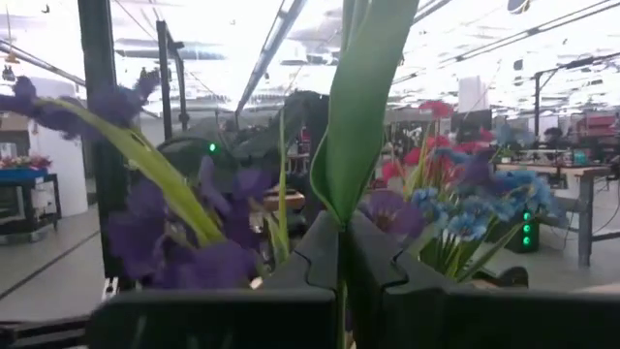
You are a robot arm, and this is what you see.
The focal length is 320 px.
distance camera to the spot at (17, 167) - 3.48 m
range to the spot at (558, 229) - 3.24 m
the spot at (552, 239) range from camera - 3.25 m
